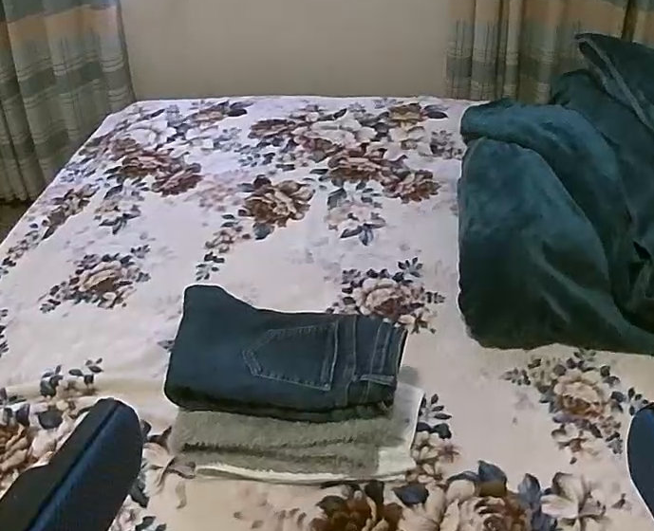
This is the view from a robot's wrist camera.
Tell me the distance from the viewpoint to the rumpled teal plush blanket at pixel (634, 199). 92 centimeters
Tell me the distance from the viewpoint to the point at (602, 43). 120 centimeters
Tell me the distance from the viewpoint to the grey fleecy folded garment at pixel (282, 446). 72 centimeters
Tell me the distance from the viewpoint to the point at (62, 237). 123 centimeters
